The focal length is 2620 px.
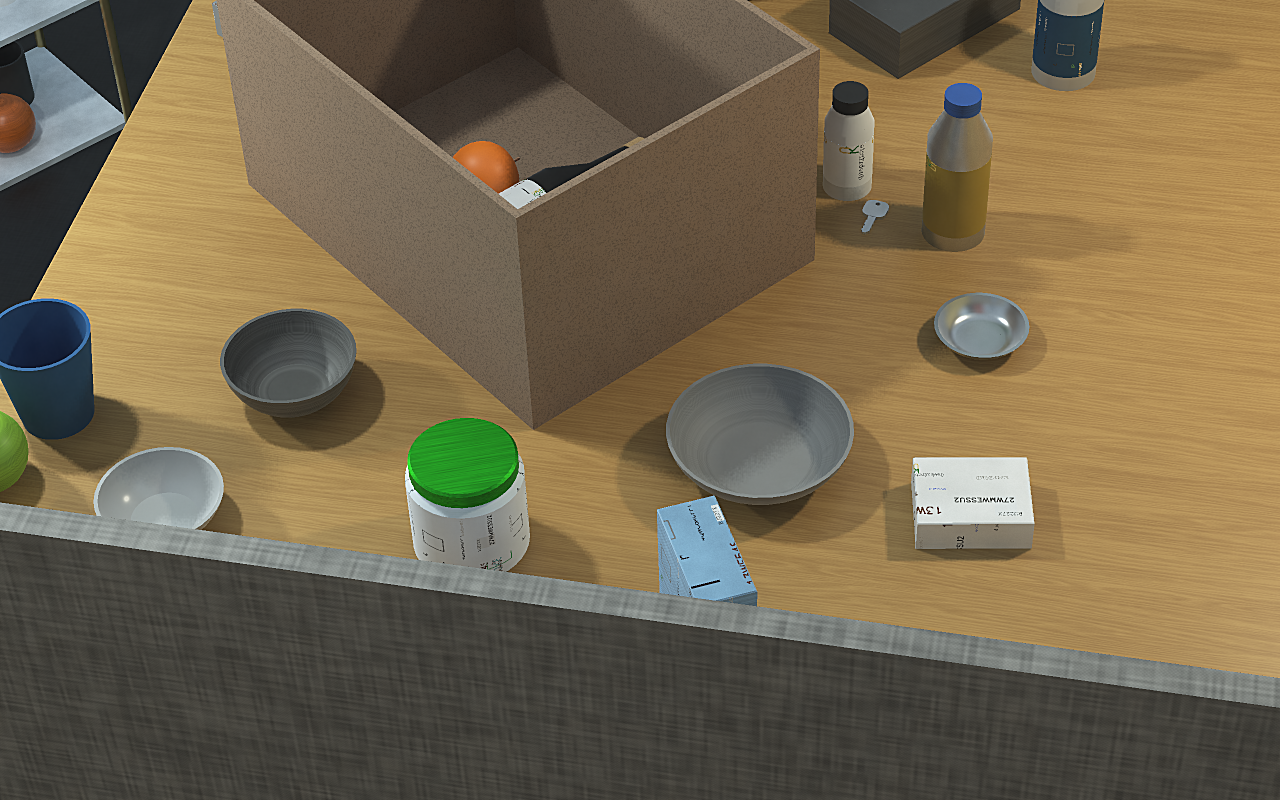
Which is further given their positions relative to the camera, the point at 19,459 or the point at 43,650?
the point at 19,459

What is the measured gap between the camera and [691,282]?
208.9 centimetres

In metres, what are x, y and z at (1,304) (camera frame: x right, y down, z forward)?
(-0.817, -0.122, 3.349)

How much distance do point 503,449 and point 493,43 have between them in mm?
591

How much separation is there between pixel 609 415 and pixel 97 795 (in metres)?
0.575

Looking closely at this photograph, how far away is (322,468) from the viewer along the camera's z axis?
203.4cm

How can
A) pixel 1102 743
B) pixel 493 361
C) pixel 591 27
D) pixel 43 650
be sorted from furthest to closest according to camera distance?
1. pixel 591 27
2. pixel 493 361
3. pixel 43 650
4. pixel 1102 743

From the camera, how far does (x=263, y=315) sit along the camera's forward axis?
2.097 metres

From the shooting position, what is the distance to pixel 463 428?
6.317 feet

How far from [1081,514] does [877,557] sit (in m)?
0.161

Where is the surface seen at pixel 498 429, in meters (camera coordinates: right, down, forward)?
(-0.104, 0.022, 1.924)

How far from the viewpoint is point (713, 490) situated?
1959 mm

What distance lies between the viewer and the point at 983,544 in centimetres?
195.1

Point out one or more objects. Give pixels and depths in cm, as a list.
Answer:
- bowl (161, 488): 201.5 cm

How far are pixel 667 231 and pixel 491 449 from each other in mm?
244

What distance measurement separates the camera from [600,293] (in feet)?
6.620

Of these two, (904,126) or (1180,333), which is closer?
(1180,333)

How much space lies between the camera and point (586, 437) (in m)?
2.049
